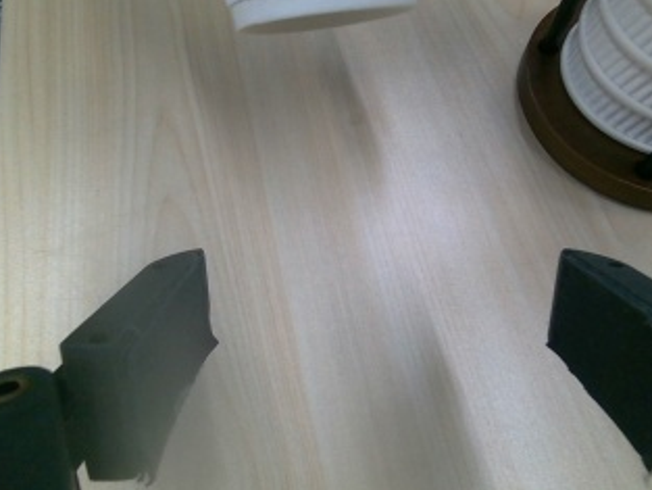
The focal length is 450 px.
**Question:** Does the camera see pixel (196, 409) at a greater distance than pixel (1, 390)? True or false?
**Answer:** true

**Question:** Along the viewing direction, how far away is pixel (507, 153)?
**Answer:** 178 millimeters

**Question:** Of the two, pixel (267, 92) and pixel (396, 401), which one is farther back?
**Answer:** pixel (267, 92)

**Question:** How far is pixel (496, 34) from me, looking through this camera?
**Answer:** 201 millimeters

**Question:** Is pixel (192, 117) in excess of 300 millimeters from the lens? True or false?
**Answer:** false

**Question:** For the log: distance between pixel (267, 92) and pixel (507, 153)?
**Answer:** 103 millimeters

